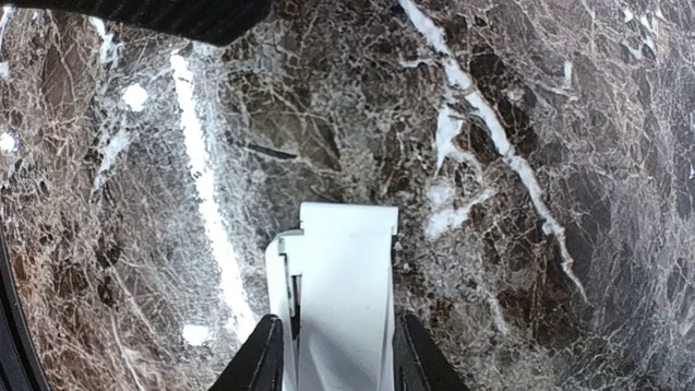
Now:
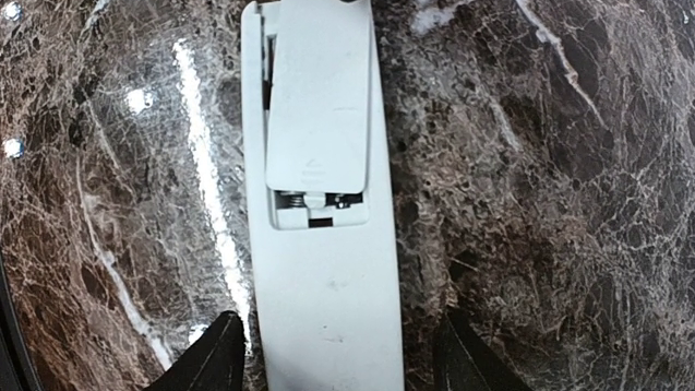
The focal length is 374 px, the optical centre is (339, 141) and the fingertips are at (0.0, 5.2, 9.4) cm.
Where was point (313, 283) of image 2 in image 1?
out of view
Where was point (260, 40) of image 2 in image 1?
[285, 280]
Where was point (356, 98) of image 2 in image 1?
[374, 342]
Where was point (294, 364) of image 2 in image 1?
out of view
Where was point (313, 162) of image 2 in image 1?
[337, 386]
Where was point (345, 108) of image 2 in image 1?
[364, 351]
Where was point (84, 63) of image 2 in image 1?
[101, 228]
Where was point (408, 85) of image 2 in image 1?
[417, 288]
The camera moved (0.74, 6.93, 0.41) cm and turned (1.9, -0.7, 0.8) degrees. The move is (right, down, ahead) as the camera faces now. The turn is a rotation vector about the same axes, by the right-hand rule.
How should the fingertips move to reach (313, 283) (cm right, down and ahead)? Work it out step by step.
Same point in image 1: out of view, so can't triangulate
Depth: about 8.5 cm
Right of the camera: about -0.6 cm
Down from the camera: about 3.4 cm
From the fingertips = (right, down, depth) - fingertips = (-0.6, 3.4, 8.5) - (0.0, 5.2, 9.4) = (-0.6, -1.8, -0.9) cm
Between the fingers? no
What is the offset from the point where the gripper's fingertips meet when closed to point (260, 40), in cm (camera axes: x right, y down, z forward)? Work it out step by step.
Same point in image 1: (285, 280)
Lens distortion: small
Without the rotation = (285, 280) rotated by (-1.9, 0.7, -0.8) degrees = (291, 295)
Parallax in y = 295 - 40 = 255 px
Pixels from centre = 295 - 141 = 154 px
Depth = (focal length * move down - pixels from centre * move ahead) / parallax = (374 * 6.93 - 154 * 0.41) / 255 = (2591.82 - 63.14) / 255 = 2528.68 / 255 = 9.9 cm
Right of the camera: about -2.2 cm
Down from the camera: about -2.8 cm
From the fingertips = (right, down, depth) - fingertips = (-2.2, -2.8, 9.9) - (0.0, 5.2, 9.4) = (-2.2, -8.0, 0.5) cm
Between the fingers? no
